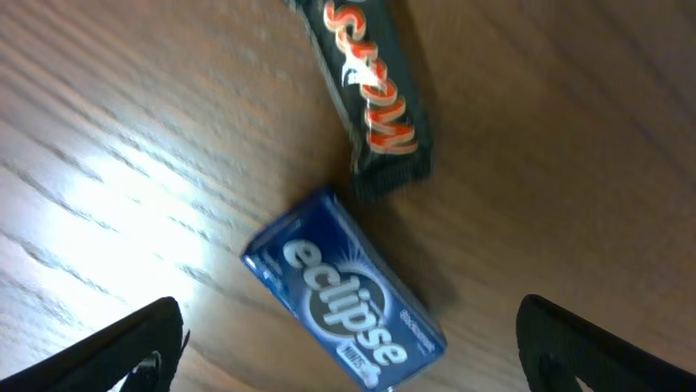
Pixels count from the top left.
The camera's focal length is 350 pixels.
- How far vertically does the dark candy bar @ (349, 25) sit from the gripper's forward line, in the gripper's own frame? Report lengths in inches.
- Up 2.9 inches.
- lateral/vertical alignment correction for the blue packet @ (312, 257)
Report lengths in inches.
- Left 0.4 inches, up 0.1 inches.
- So how far away from us is the blue packet @ (312, 257) in this picture? Report lengths in inches.
- 4.7 inches.
- What's the remaining forward stroke to the dark candy bar @ (349, 25)? Report lengths in inches.
- 1.7 inches.
